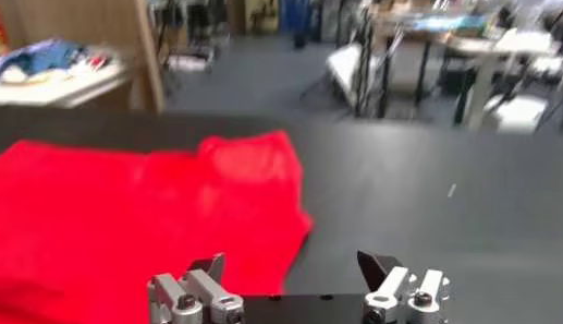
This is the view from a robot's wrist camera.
Question: Determine whether the point at (221, 246) is positioned farther from the camera than the point at (126, 112).
A) Yes
B) No
Answer: B) No

Question: What's the length of the vector from the point at (76, 145) to the T-shirt at (111, 215)?
A) 10.9 in
B) 7.2 in
Answer: A) 10.9 in

Question: Which sits further from the lens, the point at (277, 94) or the point at (54, 220)?
A) the point at (54, 220)
B) the point at (277, 94)
Answer: B) the point at (277, 94)

Question: depth from camera for the T-shirt at (111, 215)
A) 9.0 in
B) 29.5 in
C) 53.6 in
D) 16.3 in
Answer: D) 16.3 in

Question: what is distance of the point at (257, 22) to the camera
A) 170.6 in
B) 266.6 in
Answer: B) 266.6 in

Question: Which one is more distant from the lens: the point at (76, 145) or the point at (208, 224)?
A) the point at (208, 224)
B) the point at (76, 145)
Answer: B) the point at (76, 145)

Question: What's the 3D distance the point at (126, 112) to the point at (257, 22)?
A) 137.5 in
B) 256.3 in
C) 73.8 in
Answer: B) 256.3 in

